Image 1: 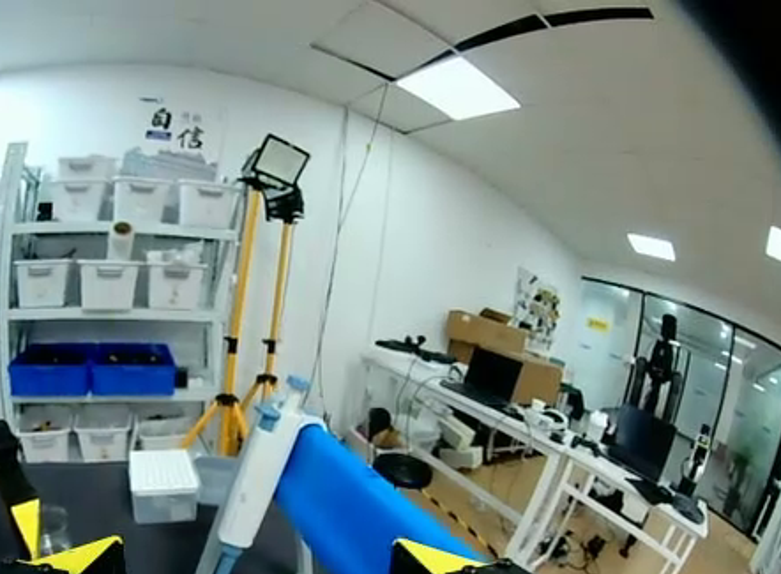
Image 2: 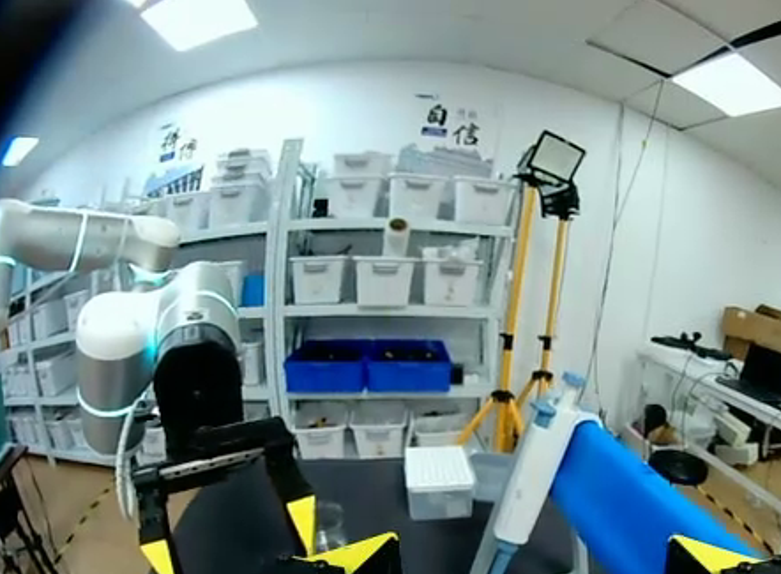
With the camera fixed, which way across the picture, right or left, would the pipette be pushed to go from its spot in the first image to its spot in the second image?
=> right
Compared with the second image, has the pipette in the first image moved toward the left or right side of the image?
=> left
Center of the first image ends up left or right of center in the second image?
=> right
